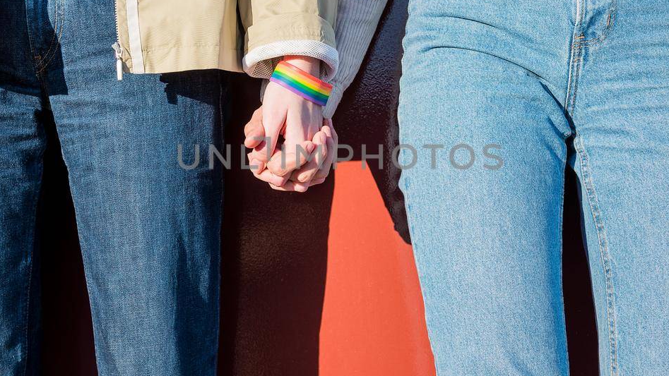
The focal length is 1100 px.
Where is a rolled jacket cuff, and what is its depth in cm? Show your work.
Position in the image: (290, 49)
Opposite edges: (244, 59), (337, 53)
Size in the image = √((337 − 244)² + (59 − 53)²) = 93 px
True size ≈ 11.4 cm
Distance from the camera = focal length × true size / size in the image = 1100 × 11.4 / 93 = 134.8 cm
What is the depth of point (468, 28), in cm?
131.4
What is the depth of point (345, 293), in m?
1.635
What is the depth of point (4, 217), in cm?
138.7
